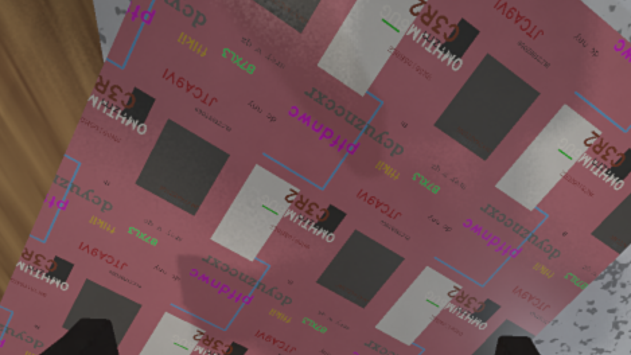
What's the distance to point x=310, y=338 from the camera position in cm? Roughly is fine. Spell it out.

Thirteen centimetres.

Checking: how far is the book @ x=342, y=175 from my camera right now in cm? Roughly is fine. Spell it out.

Eleven centimetres.

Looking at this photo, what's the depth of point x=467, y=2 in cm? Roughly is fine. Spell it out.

Nine centimetres.

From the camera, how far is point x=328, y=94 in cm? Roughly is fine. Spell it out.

Ten centimetres.

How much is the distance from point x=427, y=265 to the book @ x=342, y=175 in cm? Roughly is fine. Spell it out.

Four centimetres.

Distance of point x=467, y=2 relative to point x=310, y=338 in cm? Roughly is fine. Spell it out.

Twelve centimetres.

